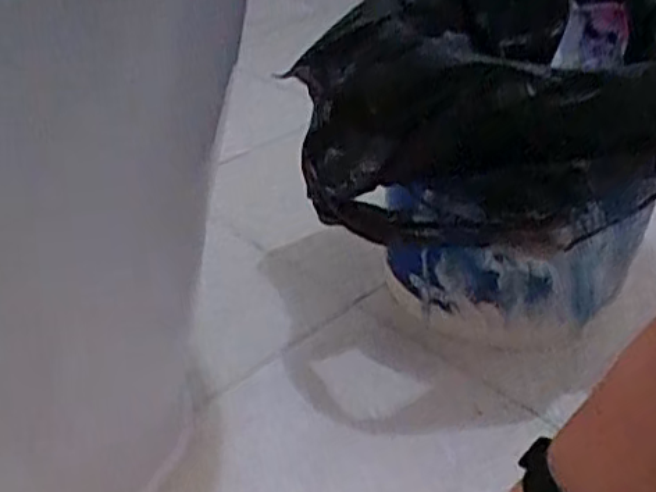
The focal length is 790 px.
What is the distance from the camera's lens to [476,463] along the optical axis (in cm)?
59.9

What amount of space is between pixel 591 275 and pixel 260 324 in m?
0.294

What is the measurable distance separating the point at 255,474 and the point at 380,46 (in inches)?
14.06

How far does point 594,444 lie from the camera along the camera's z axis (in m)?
0.376

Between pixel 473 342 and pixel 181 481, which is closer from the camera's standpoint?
pixel 181 481

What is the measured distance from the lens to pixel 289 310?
2.478ft

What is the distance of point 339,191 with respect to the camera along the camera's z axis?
0.634 metres

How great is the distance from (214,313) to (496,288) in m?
0.253

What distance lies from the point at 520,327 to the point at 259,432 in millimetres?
243

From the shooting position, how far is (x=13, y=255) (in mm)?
505

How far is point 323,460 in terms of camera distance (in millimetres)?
598

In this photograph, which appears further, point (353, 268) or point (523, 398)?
point (353, 268)

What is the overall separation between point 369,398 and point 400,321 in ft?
0.360

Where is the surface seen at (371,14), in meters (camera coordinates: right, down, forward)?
(0.039, -0.206, 0.716)

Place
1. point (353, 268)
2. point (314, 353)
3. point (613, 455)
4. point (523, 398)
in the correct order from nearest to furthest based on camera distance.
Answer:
point (613, 455)
point (523, 398)
point (314, 353)
point (353, 268)

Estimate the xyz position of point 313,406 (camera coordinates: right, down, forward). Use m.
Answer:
(-0.012, 0.134, 0.650)

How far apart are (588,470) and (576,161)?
0.253m

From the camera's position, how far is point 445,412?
0.646 metres

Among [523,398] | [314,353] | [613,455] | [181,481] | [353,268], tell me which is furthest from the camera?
[353,268]

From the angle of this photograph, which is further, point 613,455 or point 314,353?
point 314,353

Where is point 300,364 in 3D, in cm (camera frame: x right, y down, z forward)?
(-2.4, 10.6, 69.6)

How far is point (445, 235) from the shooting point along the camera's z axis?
560 mm

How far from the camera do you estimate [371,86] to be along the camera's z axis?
63.5 cm
